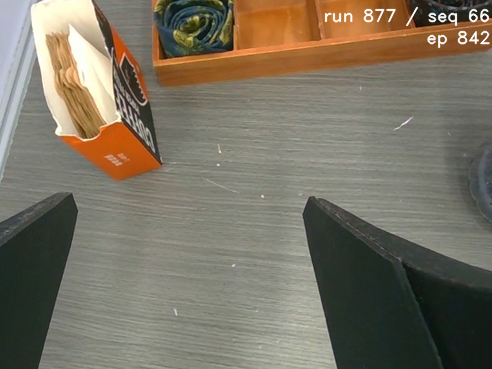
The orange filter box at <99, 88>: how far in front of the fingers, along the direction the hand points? 17.1 centimetres
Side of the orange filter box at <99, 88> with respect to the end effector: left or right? left
